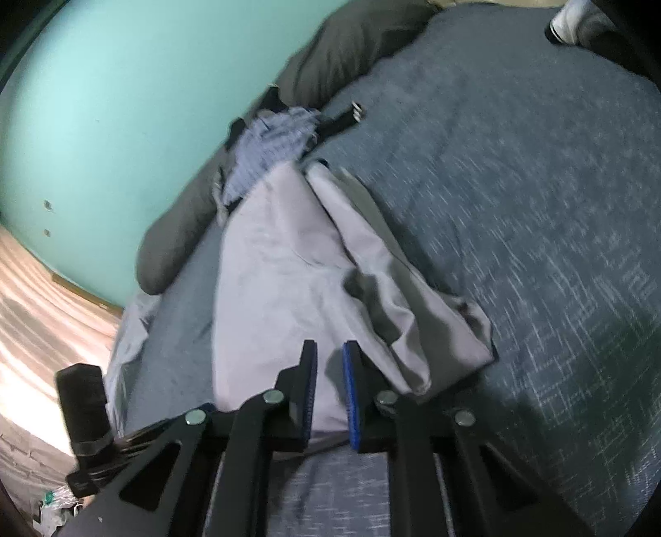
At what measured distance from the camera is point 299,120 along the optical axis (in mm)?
567

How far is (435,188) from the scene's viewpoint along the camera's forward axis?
0.702ft

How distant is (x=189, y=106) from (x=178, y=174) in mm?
356

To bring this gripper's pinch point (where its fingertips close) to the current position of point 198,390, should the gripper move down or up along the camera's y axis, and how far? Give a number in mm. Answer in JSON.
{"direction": "down", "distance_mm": 139}

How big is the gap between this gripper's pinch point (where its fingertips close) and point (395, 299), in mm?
45

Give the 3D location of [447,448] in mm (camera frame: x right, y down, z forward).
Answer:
(36, 50, 60)

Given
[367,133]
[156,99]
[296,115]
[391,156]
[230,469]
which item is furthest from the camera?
[156,99]

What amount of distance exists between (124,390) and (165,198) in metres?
0.996

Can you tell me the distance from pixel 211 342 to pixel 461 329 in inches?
15.82

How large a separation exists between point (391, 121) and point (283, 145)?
33.3 centimetres

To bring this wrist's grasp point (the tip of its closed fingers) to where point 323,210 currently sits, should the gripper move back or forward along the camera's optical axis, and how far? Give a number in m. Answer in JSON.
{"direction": "forward", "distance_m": 0.088}

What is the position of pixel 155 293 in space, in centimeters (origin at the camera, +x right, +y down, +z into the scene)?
(-94.6, 3.9, 114.4)

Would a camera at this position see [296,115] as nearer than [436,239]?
No

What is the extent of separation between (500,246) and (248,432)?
17.5 cm

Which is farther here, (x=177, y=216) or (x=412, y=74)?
(x=177, y=216)

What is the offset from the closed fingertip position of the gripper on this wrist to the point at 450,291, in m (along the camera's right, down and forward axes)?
(0.081, -0.032, 0.033)

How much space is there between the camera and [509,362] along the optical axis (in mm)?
110

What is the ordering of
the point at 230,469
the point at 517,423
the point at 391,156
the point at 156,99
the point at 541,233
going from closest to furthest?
the point at 230,469
the point at 517,423
the point at 541,233
the point at 391,156
the point at 156,99

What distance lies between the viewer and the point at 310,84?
24.56 inches

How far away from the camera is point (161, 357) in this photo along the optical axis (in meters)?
0.675

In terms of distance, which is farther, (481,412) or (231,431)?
(481,412)

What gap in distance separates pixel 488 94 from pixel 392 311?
0.312 meters

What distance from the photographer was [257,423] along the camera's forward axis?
0.065 metres

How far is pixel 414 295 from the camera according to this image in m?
0.143

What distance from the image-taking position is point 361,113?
434 mm

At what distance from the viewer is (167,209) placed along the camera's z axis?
1144mm

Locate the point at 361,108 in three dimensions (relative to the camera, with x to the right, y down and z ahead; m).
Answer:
(0.064, -0.369, 0.434)
